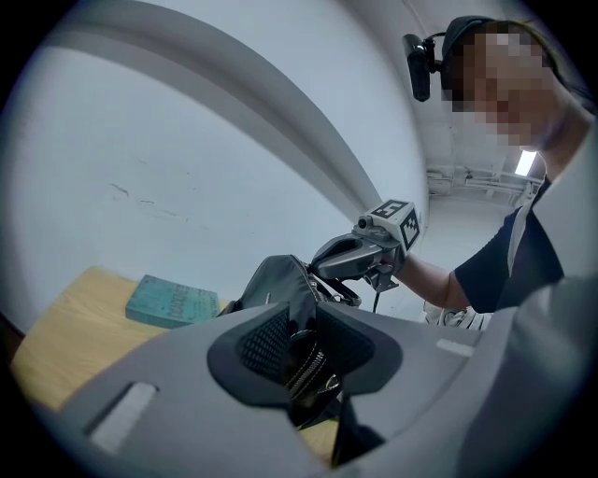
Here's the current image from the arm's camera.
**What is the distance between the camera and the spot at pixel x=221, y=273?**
0.446 m

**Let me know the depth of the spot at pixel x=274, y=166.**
0.471 m

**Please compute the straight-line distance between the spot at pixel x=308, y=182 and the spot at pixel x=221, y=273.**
0.488 m

